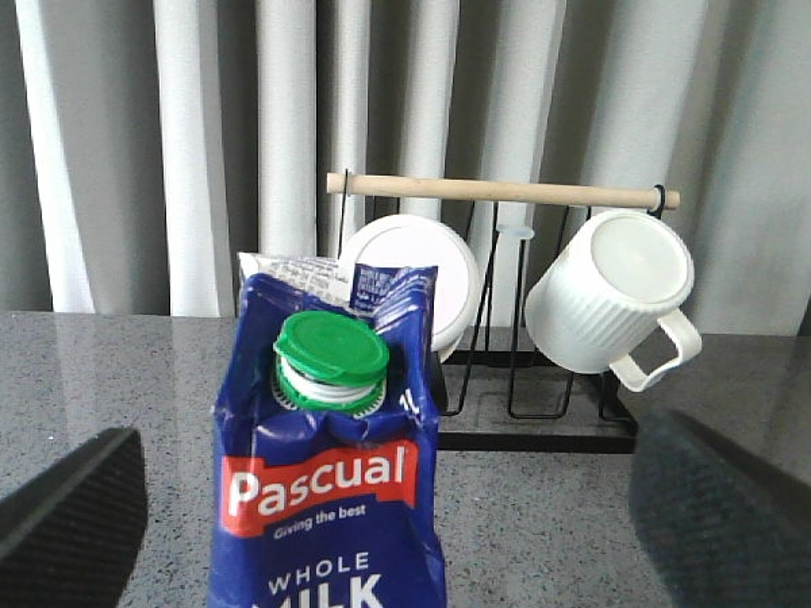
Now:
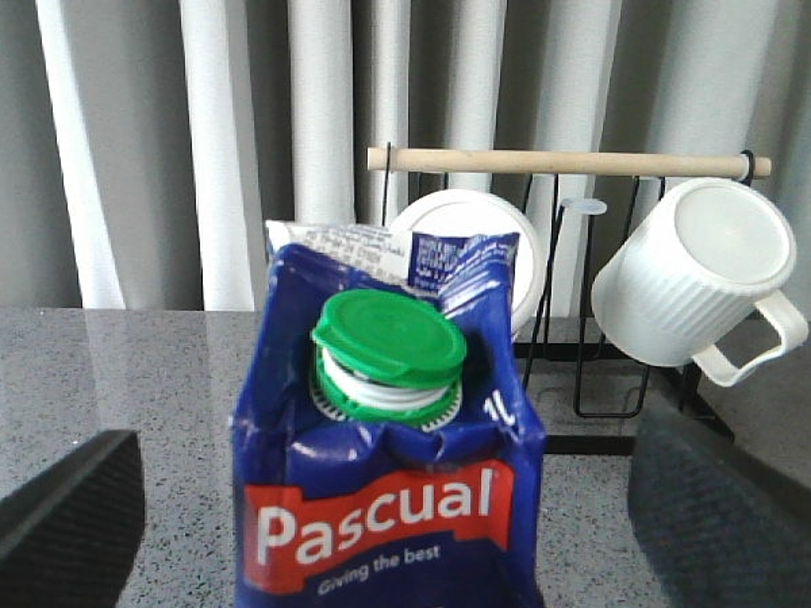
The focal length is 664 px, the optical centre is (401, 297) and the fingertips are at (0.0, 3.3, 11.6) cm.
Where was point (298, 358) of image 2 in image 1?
[262, 363]
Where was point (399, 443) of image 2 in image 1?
[336, 427]
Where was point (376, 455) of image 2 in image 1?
[318, 435]
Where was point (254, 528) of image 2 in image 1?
[228, 488]
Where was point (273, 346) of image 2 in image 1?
[244, 354]
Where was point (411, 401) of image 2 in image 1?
[346, 396]
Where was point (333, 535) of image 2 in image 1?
[286, 494]
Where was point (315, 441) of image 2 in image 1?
[274, 424]
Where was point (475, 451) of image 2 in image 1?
[390, 433]
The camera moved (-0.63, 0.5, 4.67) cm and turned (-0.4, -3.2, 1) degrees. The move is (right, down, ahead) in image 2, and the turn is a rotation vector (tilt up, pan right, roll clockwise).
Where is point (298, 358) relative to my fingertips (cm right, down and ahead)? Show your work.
Same point in image 1: (262, 363)
Lens distortion: small
Corrected for the turn = (262, 363) rotated by (0.4, 3.2, -1) degrees = (301, 360)
Shift in x = 301 - 298 = 3 px, too small to triangulate
Estimated depth: about 13.3 cm
Right of the camera = (x - centre x) * depth / focal length = (298 - 401) * 13.3 / 664 = -2.1 cm
Down from the camera = (y - centre y) * depth / focal length = (358 - 297) * 13.3 / 664 = 1.2 cm
From the fingertips = (right, down, depth) - fingertips = (-2.1, 1.2, 13.3) - (0.0, 3.3, 11.6) = (-2.1, -2.1, 1.7) cm
Is that point where the fingertips would close? no
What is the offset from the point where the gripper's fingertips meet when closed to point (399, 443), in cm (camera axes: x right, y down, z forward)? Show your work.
Same point in image 1: (336, 427)
Lens distortion: small
Corrected for the turn = (336, 427) rotated by (0.4, 3.2, -1) degrees = (376, 422)
Shift in x = 376 - 399 = -23 px
Pixels from centre = 376 - 401 = -25 px
Depth = (focal length * move right - pixels from centre * move ahead) / shift = (664 * (-0.63) - (-25) * 4.67) / (-23) = (-418.32 - (-116.75)) / (-23) = -301.57 / (-23) = 13.1 cm
Right of the camera = (x - centre x) * depth / focal length = (399 - 401) * 13.1 / 664 = 0.0 cm
Down from the camera = (y - centre y) * depth / focal length = (443 - 297) * 13.1 / 664 = 2.9 cm
From the fingertips = (right, down, depth) - fingertips = (0.0, 2.9, 13.1) - (0.0, 3.3, 11.6) = (0.0, -0.4, 1.5) cm
Is that point where the fingertips would close? no
